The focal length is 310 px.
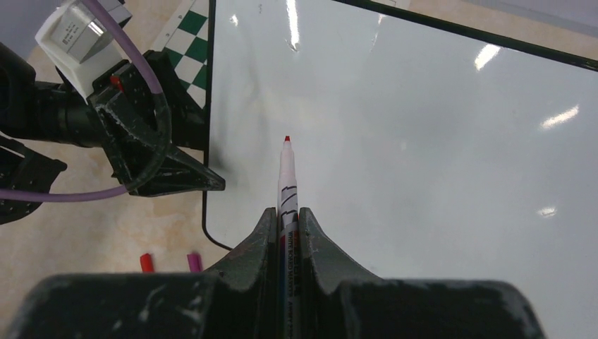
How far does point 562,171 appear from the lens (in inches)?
8.51

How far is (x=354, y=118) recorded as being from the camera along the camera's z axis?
244 mm

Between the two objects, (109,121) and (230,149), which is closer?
(109,121)

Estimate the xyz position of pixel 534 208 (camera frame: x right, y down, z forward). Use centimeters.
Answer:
(18.4, 2.9, 23.6)

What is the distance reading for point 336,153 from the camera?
26.7 cm

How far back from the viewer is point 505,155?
0.223 metres

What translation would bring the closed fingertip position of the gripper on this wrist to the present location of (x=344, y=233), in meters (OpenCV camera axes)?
(0.050, 0.043, 0.164)

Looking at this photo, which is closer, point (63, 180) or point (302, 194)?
point (302, 194)

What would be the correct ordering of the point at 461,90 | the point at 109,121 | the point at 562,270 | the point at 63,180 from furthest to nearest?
the point at 63,180 > the point at 562,270 > the point at 109,121 > the point at 461,90

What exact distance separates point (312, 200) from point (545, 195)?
0.189 m

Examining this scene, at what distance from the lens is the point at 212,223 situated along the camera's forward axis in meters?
0.366

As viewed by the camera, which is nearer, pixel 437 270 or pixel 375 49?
pixel 375 49

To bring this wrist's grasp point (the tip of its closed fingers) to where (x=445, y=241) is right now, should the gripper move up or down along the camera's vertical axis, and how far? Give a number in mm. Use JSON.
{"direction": "down", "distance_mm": 43}

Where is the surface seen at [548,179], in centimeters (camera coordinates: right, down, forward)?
(18.3, 0.5, 22.1)

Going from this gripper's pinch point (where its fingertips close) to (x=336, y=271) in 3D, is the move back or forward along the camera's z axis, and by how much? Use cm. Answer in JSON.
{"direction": "back", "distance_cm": 7.5}

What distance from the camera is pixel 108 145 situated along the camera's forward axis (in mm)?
245

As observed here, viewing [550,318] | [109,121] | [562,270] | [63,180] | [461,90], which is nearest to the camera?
[461,90]

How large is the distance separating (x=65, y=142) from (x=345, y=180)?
10.31 inches

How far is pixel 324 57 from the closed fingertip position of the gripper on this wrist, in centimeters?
13.2

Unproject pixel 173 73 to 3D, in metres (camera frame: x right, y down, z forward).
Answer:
(-0.122, -0.095, 0.295)

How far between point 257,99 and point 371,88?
9.5 cm

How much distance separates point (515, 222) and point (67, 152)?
1.842 ft

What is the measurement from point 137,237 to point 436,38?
41.6 cm

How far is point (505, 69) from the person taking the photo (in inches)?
7.72

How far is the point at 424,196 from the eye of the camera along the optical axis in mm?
262

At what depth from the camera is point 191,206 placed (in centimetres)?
41.8

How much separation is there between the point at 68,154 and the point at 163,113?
0.979 ft
